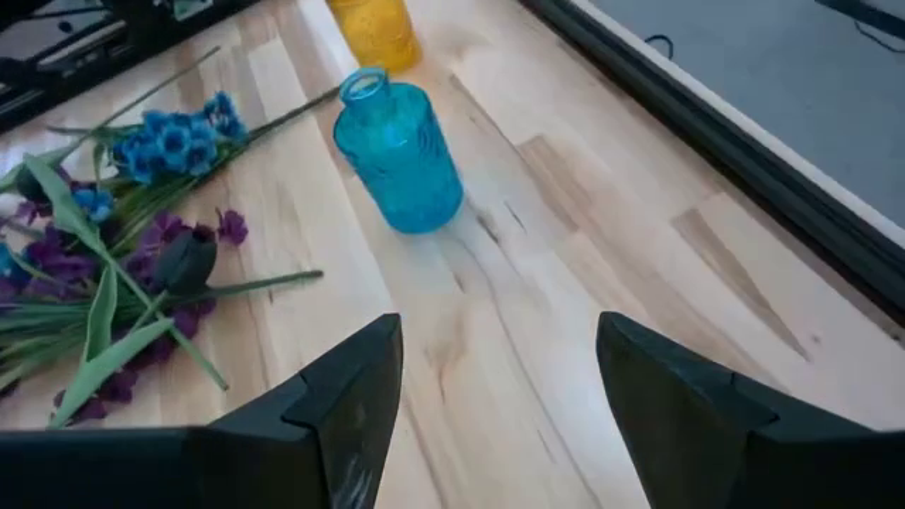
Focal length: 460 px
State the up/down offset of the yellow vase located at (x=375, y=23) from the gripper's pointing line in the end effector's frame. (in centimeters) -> 10.9 cm up
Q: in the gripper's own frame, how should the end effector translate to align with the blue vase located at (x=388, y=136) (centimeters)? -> 5.3 cm left, then 2.8 cm up
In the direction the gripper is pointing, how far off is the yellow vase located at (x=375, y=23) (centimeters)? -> 35.2 cm
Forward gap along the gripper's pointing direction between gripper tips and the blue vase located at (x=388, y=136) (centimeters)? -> 18.2 cm
